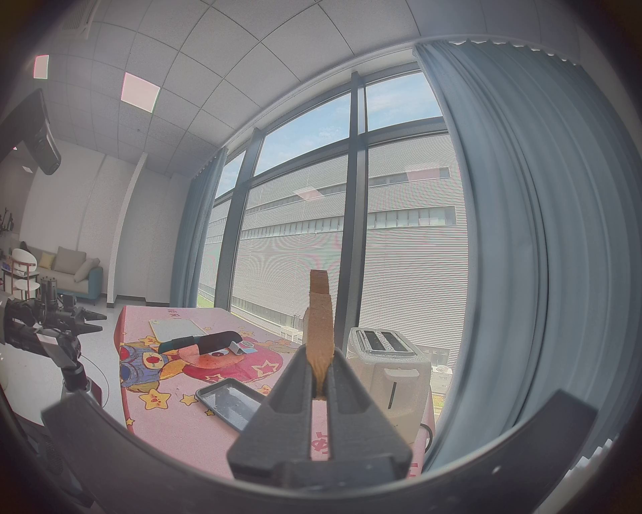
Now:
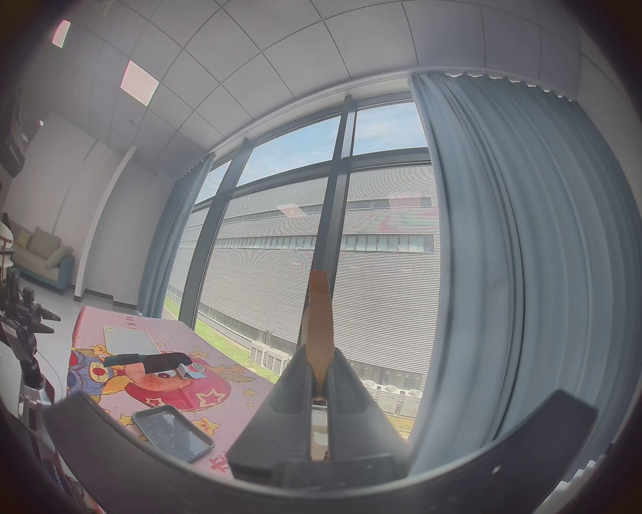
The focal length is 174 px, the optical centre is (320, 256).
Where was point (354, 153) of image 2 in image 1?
[369, 128]
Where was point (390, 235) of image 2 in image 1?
[410, 209]
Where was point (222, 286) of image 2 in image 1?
[251, 273]
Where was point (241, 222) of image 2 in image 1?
[262, 211]
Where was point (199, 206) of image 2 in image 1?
[220, 200]
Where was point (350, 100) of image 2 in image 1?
[357, 77]
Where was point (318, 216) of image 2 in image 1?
[337, 197]
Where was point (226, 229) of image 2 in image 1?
[250, 220]
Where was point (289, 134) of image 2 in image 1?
[298, 119]
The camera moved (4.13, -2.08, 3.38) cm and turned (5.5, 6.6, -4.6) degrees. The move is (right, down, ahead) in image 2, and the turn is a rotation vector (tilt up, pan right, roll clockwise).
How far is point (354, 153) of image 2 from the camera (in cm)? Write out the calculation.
Same point in image 1: (369, 128)
Lens distortion: too large to triangulate
Depth by eye ≈ 116.7 cm
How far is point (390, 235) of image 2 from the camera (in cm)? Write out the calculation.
Same point in image 1: (410, 209)
Lens distortion: too large to triangulate
Depth by eye ≈ 87.9 cm
